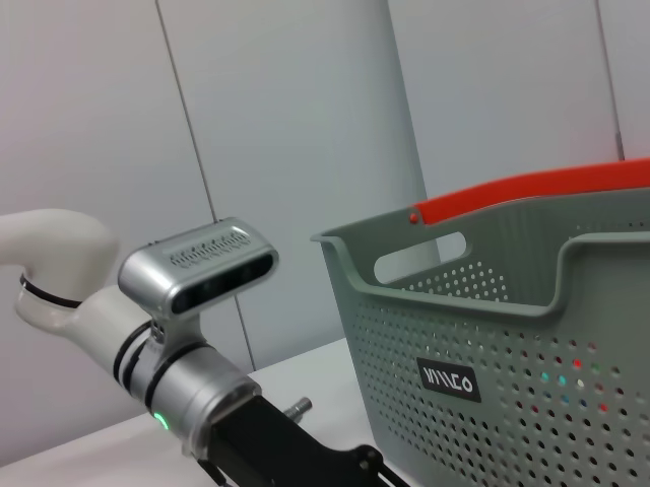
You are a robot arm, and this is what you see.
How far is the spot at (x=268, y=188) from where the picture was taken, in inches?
35.5 inches

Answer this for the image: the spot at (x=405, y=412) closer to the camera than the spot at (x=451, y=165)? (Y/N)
Y

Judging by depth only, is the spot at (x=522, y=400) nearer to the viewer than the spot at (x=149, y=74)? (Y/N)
Y

